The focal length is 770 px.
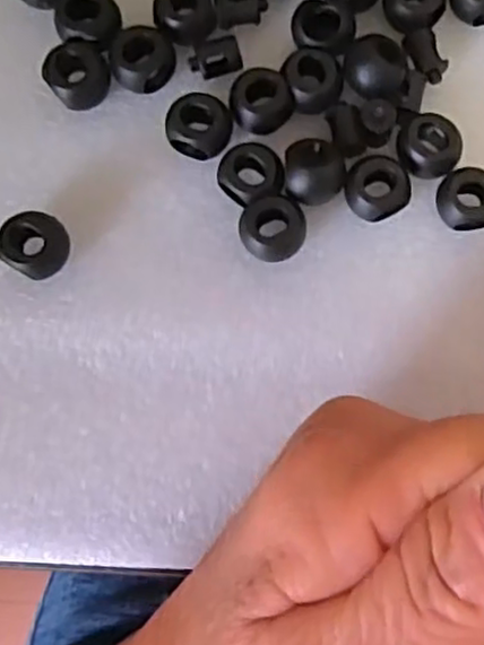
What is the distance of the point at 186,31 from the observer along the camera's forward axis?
216 mm

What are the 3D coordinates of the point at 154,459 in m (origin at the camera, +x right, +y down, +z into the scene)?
(-0.022, 0.036, 0.206)

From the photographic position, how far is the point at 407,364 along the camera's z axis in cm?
20.5

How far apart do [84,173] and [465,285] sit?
11.0 centimetres

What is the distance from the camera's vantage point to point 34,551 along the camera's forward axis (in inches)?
8.03

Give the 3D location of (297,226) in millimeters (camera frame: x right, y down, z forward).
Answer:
(15, -26, 205)

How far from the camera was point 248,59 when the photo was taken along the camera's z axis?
22.0 cm

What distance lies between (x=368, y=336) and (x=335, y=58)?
0.253ft

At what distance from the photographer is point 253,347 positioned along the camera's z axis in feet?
0.690

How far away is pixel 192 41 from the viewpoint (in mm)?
215

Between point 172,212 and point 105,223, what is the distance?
0.061ft

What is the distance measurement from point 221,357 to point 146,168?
0.057m

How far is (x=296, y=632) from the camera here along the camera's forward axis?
0.128 meters

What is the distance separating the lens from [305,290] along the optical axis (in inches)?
8.32

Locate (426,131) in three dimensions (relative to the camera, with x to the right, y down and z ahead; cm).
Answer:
(5.0, -5.2, 20.3)

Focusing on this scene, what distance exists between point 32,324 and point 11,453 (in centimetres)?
3.4

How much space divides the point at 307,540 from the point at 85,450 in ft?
0.305

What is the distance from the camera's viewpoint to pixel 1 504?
0.207 m
